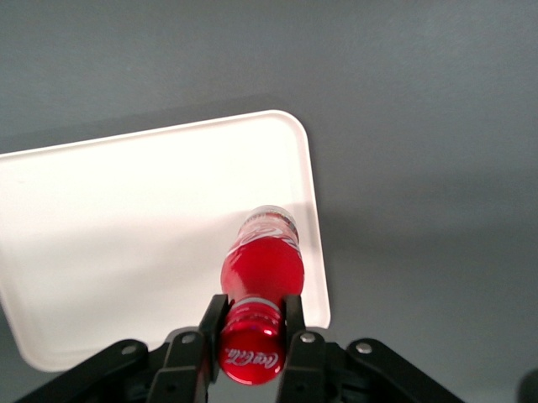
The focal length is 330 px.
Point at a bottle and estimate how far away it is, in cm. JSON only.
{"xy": [262, 272], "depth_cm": 17.4}
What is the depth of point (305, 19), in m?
0.32
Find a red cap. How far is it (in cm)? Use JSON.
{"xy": [253, 348], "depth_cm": 12.8}
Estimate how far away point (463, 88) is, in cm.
32.7
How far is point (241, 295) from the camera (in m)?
0.16
